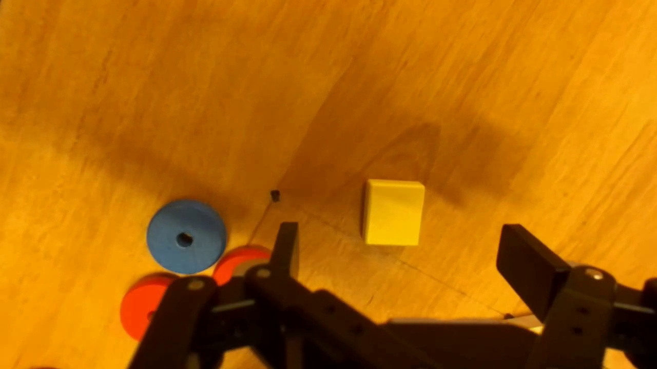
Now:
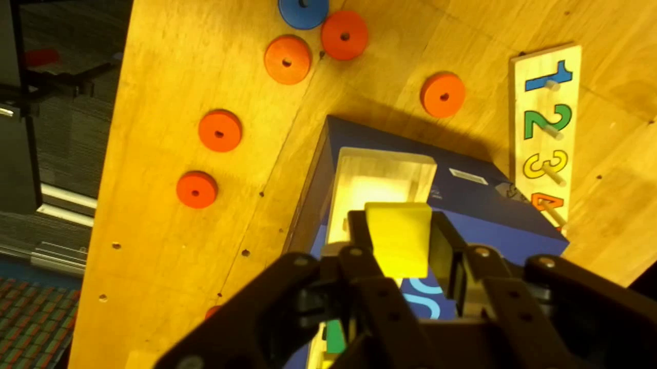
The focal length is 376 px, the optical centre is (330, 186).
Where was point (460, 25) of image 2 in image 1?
[419, 276]
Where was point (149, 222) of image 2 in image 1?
out of view
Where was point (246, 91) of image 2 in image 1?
[93, 345]
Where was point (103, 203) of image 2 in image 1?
out of view
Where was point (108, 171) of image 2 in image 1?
out of view
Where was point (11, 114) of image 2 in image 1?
out of view
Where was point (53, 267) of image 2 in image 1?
out of view
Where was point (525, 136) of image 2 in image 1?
out of view
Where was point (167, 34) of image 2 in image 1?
out of view
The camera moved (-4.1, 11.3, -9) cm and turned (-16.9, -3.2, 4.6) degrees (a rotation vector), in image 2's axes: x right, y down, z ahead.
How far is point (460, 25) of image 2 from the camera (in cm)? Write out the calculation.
Match in image 1: (419, 276)
Lens distortion: small
With the camera's turn undone = (419, 276) rotated by (16.9, 3.2, -4.6) degrees = (442, 156)
Shift in y = 156 - 25 = 131 px
Pixels from centre = 156 - 186 = -30 px
Depth = (focal length * move down - pixels from centre * move ahead) / shift = (376 * 11.3 - (-30) * (-9)) / 131 = (4248.8 - 270) / 131 = 3978.8 / 131 = 30.4 cm
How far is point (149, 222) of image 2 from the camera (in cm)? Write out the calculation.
Match in image 1: out of view, so can't triangulate
Depth: about 38.2 cm
